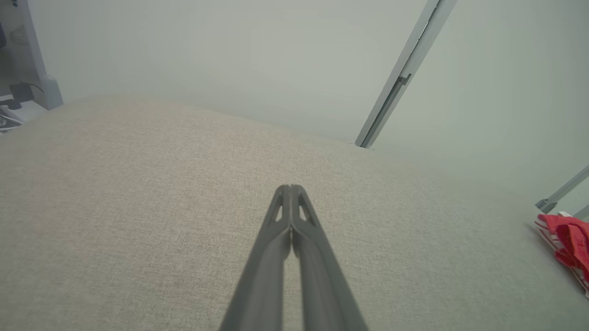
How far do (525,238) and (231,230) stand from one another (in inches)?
20.30

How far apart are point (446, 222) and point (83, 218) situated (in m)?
0.459

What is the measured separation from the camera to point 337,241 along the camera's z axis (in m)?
0.258

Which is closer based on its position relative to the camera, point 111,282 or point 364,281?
point 111,282

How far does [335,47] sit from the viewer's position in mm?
626

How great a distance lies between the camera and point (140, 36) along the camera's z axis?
574mm

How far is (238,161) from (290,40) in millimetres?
459

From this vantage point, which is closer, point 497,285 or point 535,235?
point 497,285

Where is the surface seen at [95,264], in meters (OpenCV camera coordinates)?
(-0.161, 0.072, 0.174)

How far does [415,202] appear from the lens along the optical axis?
36.4cm

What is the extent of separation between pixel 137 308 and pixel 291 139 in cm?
33.7

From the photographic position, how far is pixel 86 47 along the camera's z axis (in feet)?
1.889

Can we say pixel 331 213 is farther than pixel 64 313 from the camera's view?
Yes

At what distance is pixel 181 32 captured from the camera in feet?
1.900

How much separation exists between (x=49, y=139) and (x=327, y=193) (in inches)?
14.44

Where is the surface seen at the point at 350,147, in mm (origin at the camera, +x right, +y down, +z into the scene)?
(121, -60, 484)

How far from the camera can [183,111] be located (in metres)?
0.412

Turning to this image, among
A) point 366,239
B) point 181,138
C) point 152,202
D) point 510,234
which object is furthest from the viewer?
point 510,234

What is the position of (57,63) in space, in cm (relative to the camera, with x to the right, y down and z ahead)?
(-67.0, -31.8, 59.1)

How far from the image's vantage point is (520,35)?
618 mm

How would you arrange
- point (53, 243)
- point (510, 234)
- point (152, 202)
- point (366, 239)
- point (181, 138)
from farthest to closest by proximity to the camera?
point (510, 234), point (181, 138), point (366, 239), point (152, 202), point (53, 243)

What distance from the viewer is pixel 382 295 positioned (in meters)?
0.225

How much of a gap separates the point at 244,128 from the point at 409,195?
31.8 centimetres
